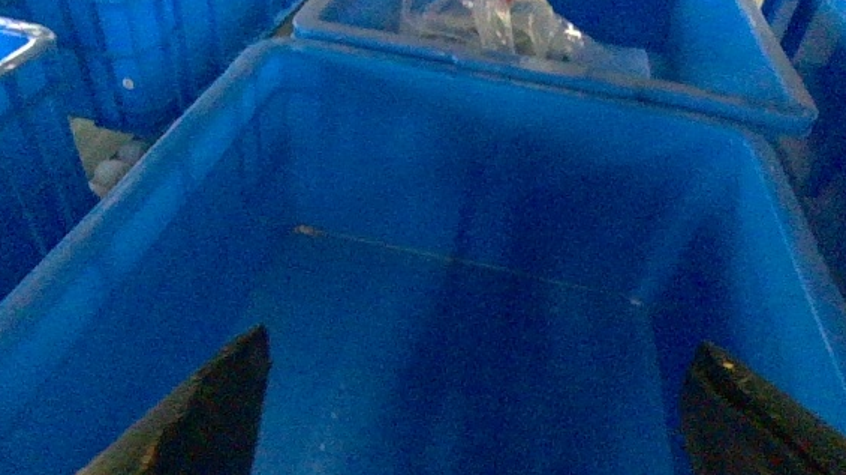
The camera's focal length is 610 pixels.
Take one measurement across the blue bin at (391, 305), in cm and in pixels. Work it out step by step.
Physical span ≈ 33.5 cm
Opposite edges: (4, 304), (842, 308)
Span in the image = √((842 − 4)² + (308 − 304)²) = 838 px
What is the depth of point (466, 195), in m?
0.439
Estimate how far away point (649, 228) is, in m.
0.416
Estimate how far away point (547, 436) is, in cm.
37.3
